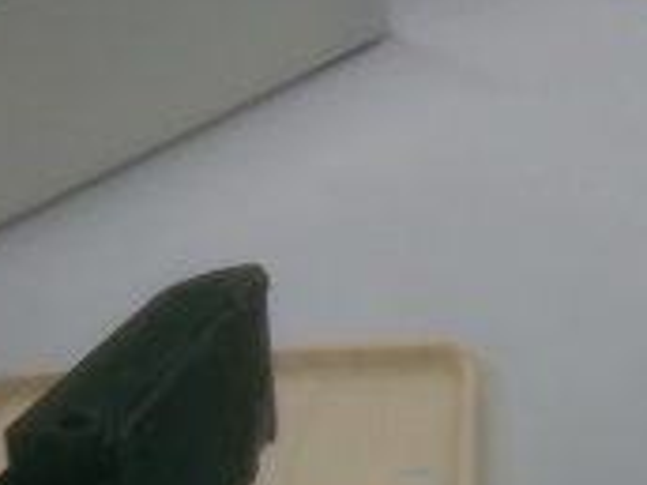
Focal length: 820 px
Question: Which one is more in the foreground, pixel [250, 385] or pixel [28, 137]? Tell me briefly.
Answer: Comparing pixel [250, 385] with pixel [28, 137], the nearer to the camera is pixel [250, 385].

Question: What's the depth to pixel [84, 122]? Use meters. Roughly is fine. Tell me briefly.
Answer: The distance between the lens and pixel [84, 122] is 0.38 m.

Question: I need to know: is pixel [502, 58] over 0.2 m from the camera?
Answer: yes

